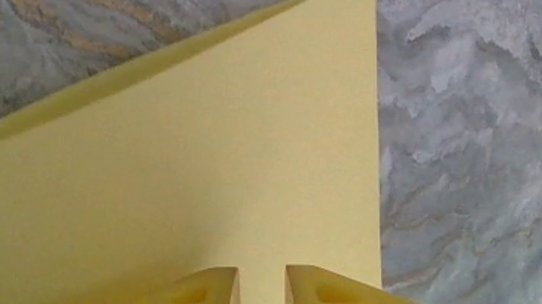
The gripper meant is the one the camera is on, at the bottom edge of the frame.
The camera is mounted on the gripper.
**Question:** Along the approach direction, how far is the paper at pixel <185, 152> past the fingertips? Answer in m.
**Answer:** around 0.015 m

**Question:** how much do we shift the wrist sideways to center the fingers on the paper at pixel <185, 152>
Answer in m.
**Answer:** left: 0.013 m

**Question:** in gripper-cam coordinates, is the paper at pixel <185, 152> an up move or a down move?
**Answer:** up

